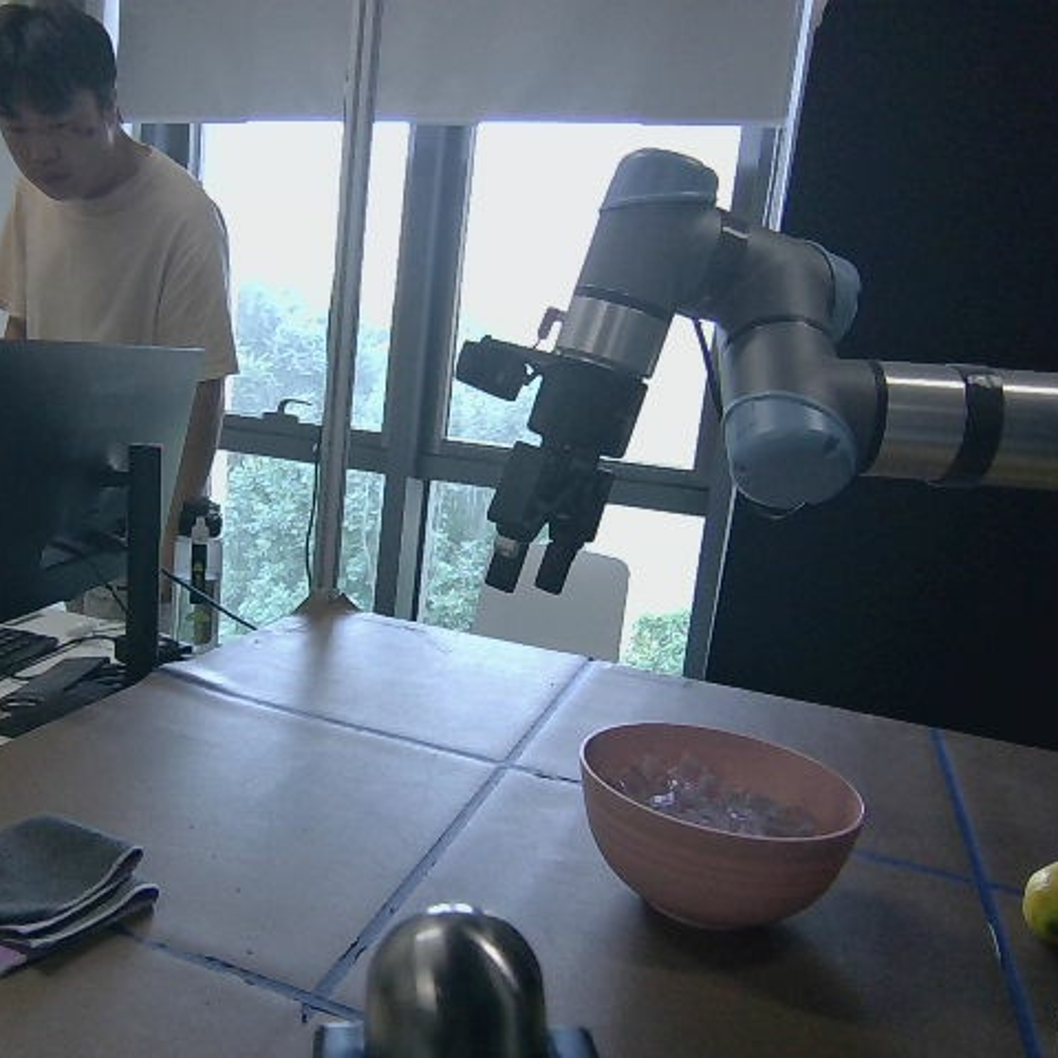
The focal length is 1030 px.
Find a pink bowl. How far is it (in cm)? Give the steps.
Position in the image: (706, 876)
Endpoints: (586, 797), (842, 861)
Apparent span = sqrt((842 - 586)^2 + (861 - 797)^2) = 264 px
Actual span ≈ 16.8 cm
Depth = focal length * actual span / apparent span = 1030 * 16.8 / 264 = 65.5 cm
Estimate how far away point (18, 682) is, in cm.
133.3
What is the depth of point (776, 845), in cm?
65.1
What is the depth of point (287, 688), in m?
1.13
